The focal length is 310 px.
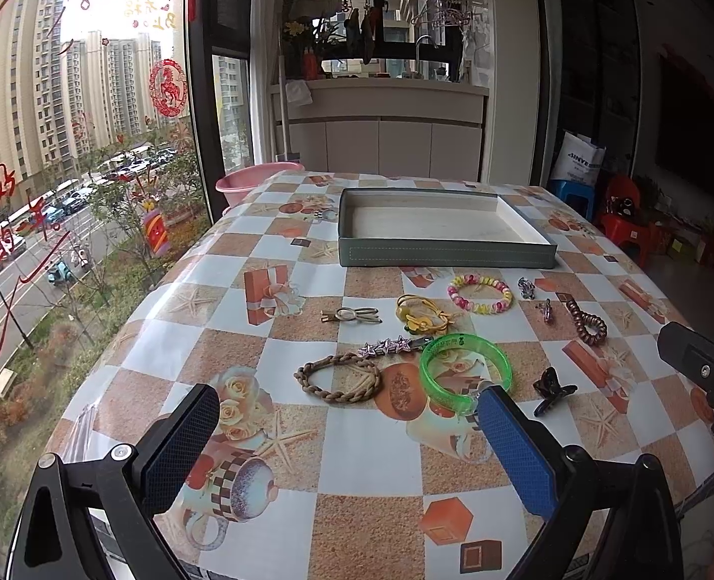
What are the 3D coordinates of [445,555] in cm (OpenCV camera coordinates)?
(5.1, 14.6, 12.0)

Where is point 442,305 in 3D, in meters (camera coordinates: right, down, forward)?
(0.087, 0.015, 0.306)

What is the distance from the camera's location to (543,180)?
145.7 centimetres

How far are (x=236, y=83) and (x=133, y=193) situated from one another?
961 millimetres

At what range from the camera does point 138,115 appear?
0.730m

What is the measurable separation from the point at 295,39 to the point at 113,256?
1505mm

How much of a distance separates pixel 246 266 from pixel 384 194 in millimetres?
285

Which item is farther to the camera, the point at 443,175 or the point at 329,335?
the point at 443,175

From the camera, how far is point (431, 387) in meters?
0.208

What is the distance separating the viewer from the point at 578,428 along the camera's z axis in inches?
6.93

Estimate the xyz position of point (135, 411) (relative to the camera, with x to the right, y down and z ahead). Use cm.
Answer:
(-17.1, 9.3, 18.1)

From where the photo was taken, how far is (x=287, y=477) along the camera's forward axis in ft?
0.534

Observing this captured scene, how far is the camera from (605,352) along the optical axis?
0.237 m

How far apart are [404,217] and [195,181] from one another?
1.111 meters

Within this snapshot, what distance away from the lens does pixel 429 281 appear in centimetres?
34.2

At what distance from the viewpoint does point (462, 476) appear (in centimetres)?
16.1

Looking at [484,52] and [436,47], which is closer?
[484,52]

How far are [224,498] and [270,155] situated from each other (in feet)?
5.814

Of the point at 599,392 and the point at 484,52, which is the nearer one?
the point at 599,392

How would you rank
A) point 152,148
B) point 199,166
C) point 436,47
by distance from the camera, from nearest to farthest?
point 152,148 → point 199,166 → point 436,47

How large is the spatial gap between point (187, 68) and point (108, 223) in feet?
2.495

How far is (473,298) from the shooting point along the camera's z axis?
0.316 metres

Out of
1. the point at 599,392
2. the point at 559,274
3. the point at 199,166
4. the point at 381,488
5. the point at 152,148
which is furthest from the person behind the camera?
the point at 199,166
